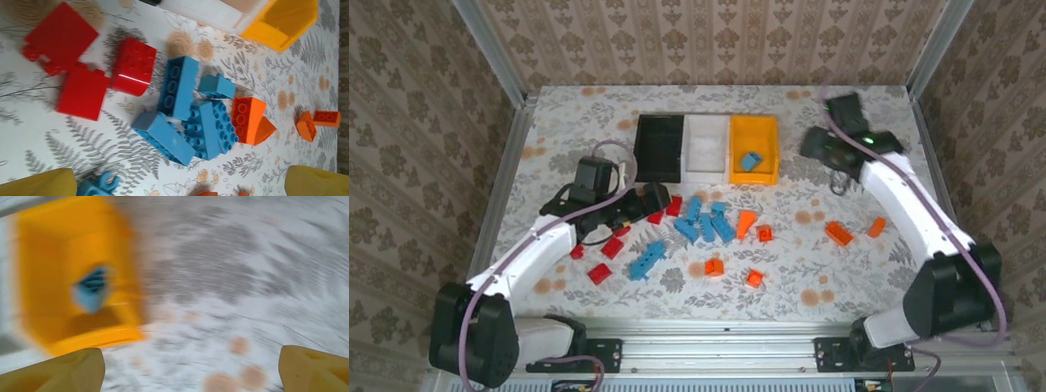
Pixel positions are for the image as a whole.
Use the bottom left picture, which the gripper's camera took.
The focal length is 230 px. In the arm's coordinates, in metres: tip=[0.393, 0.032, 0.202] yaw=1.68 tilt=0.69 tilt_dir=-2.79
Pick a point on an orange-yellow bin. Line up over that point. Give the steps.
Orange-yellow bin: at (41, 276)
Spot straight below the gripper: (220, 334)
Error right in the image ≈ -0.210 m
Error up in the image ≈ 0.071 m
Image right, in the arm's axes = (cos(yaw), sin(yaw)) = (cos(1.68), sin(1.68)) = (-0.109, 0.994)
Image up, in the arm's axes = (-sin(yaw), cos(yaw)) = (-0.994, -0.109)
Move = error right × image right + error up × image up = -0.210 × (-0.109, 0.994) + 0.071 × (-0.994, -0.109) = (-0.048, -0.216) m
Goal = tip + move = (0.393, 0.032) + (-0.048, -0.216) = (0.345, -0.184) m
Length of the move = √((-0.048)² + (-0.216)²) = 0.221 m
Lined up before moving (within 0.02 m)? 0.221 ≥ 0.02, so no
